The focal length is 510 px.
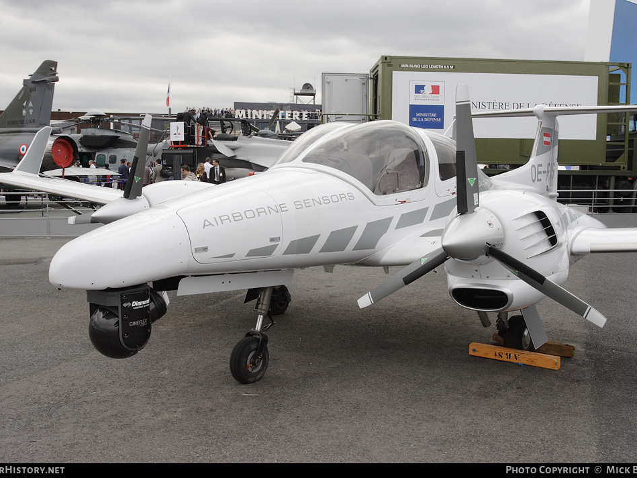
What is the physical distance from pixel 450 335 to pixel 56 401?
4.23 meters

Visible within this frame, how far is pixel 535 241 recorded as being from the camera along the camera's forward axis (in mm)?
4331

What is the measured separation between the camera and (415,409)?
160 inches

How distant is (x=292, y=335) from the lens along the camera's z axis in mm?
6210

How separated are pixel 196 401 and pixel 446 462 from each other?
2.10 m

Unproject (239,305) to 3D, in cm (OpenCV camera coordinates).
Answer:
(-121, 102, 774)

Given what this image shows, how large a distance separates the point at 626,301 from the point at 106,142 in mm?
22449

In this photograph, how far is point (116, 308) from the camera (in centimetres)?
384

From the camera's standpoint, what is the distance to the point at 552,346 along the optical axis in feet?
17.5

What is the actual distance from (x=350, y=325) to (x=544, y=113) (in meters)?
3.77

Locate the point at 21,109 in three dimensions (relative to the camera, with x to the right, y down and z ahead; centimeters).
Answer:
(-1279, -557, 2207)

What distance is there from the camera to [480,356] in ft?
17.3

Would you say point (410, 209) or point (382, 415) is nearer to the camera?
point (382, 415)

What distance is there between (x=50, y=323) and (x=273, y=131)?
21677 millimetres

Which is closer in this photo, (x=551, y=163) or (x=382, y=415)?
(x=382, y=415)

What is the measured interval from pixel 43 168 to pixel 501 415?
22.0m

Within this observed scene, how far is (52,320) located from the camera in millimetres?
6749

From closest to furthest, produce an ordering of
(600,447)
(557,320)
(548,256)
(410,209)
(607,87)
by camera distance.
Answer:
(600,447) → (548,256) → (410,209) → (557,320) → (607,87)

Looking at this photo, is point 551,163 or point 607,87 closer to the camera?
point 551,163

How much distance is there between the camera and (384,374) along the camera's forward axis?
4.86m

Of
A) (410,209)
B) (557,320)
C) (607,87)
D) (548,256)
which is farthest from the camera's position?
(607,87)

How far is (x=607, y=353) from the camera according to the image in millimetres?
5394

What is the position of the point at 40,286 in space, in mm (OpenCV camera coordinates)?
(-4749, 809, 8743)
